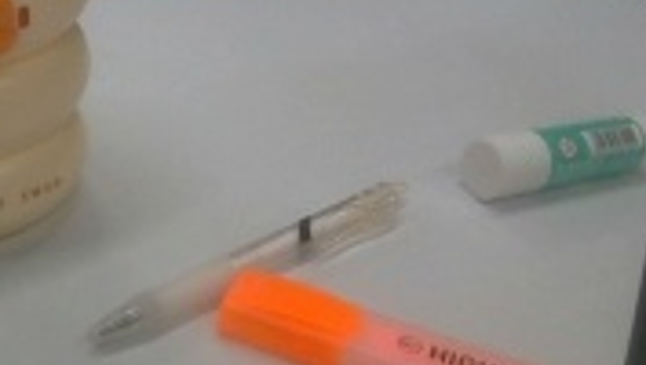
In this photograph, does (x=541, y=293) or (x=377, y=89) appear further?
(x=377, y=89)

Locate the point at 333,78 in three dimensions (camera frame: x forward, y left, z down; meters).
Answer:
(0.418, -0.004, -0.053)

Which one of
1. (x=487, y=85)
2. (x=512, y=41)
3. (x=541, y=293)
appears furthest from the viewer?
(x=512, y=41)

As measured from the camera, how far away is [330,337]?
0.236 meters

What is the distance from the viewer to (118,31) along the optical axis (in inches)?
16.45

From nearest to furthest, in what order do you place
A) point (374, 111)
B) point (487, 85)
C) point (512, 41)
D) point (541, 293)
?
1. point (541, 293)
2. point (374, 111)
3. point (487, 85)
4. point (512, 41)

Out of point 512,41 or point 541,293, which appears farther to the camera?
point 512,41

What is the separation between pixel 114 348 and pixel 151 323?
13 mm

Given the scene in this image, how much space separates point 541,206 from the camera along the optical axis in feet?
1.147

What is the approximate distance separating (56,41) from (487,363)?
6.37 inches

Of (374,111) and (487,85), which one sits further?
(487,85)

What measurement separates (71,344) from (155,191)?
0.088 m

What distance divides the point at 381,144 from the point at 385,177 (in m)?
0.028

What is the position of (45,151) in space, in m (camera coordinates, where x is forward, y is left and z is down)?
(0.254, 0.093, -0.011)

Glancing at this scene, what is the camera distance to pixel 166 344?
0.236 meters

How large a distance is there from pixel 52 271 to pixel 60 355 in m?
0.038

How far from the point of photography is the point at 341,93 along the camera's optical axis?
404mm

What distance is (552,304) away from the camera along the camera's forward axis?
29.3 cm

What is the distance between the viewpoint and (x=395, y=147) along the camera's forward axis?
369 mm

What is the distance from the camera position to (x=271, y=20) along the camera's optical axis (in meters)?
0.468

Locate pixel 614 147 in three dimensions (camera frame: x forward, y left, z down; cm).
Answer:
(36.2, -12.1, -1.4)

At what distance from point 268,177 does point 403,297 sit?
80 mm

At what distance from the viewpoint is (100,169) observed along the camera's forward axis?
308 mm
